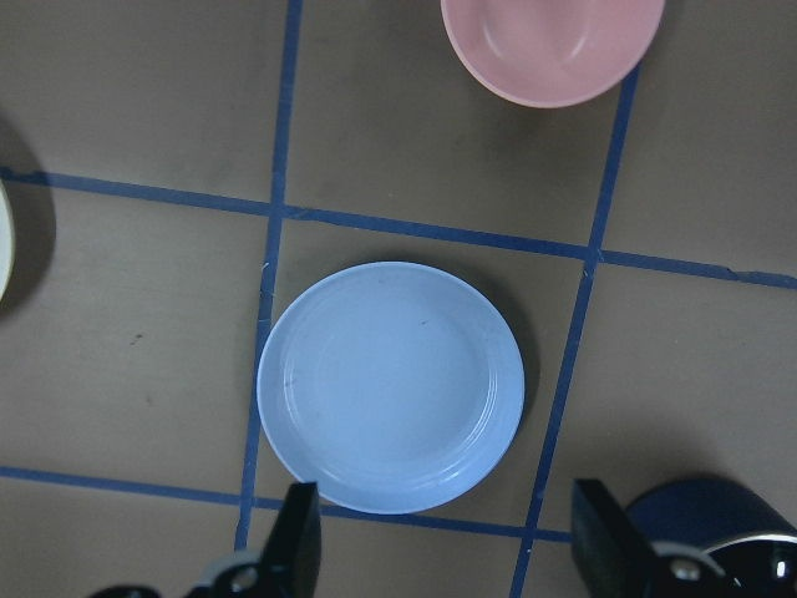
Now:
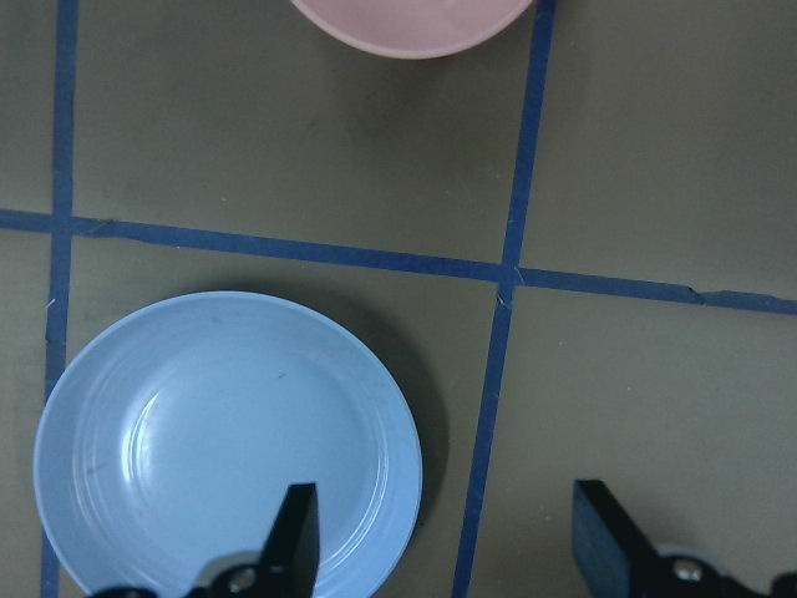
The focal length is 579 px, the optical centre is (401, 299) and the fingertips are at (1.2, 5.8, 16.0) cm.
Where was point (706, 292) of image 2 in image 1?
[740, 271]
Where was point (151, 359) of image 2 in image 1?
[335, 307]
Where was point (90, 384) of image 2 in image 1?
[293, 323]
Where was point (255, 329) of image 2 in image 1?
[408, 289]
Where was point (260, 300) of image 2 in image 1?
[417, 268]
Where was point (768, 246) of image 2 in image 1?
[791, 238]
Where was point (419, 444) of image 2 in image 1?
[523, 375]
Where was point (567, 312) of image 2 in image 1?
[634, 283]
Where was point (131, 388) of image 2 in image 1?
[319, 327]
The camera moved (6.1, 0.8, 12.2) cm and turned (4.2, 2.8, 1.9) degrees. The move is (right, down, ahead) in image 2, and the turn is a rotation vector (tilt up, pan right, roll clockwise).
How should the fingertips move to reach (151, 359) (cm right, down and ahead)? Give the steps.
Match in image 1: (335, 307)
Lens distortion: small
With the camera's turn undone = (335, 307) rotated by (-4.2, -2.8, -1.9) degrees = (307, 352)
Disparity in x = 307 - 151 = 156 px
Pixels from centre = 307 - 401 = -94 px
Depth = (focal length * move right - pixels from centre * move ahead) / disparity = (579 * 6.1 - (-94) * 12.2) / 156 = (3531.9 - (-1146.8)) / 156 = 4678.7 / 156 = 30.0 cm
Right of the camera = (x - centre x) * depth / focal length = (151 - 401) * 30.0 / 579 = -13.0 cm
Down from the camera = (y - centre y) * depth / focal length = (359 - 299) * 30.0 / 579 = 3.1 cm
From the fingertips = (right, down, depth) - fingertips = (-13.0, 3.1, 30.0) - (1.2, 5.8, 16.0) = (-14.2, -2.7, 14.0) cm
Is that point where the fingertips would close? no
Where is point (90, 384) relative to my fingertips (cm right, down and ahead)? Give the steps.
Match in image 1: (293, 323)
Lens distortion: small
With the camera's turn undone = (293, 323) rotated by (-4.2, -2.8, -1.9) degrees = (264, 370)
Disparity in x = 264 - 90 = 174 px
Pixels from centre = 264 - 401 = -137 px
Depth = (focal length * move right - pixels from centre * move ahead) / disparity = (579 * 6.1 - (-137) * 12.2) / 174 = (3531.9 - (-1671.4)) / 174 = 5203.3 / 174 = 29.9 cm
Right of the camera = (x - centre x) * depth / focal length = (90 - 401) * 29.9 / 579 = -16.1 cm
Down from the camera = (y - centre y) * depth / focal length = (384 - 299) * 29.9 / 579 = 4.4 cm
From the fingertips = (right, down, depth) - fingertips = (-16.1, 4.4, 29.9) - (1.2, 5.8, 16.0) = (-17.3, -1.4, 13.9) cm
Is that point where the fingertips would close? no
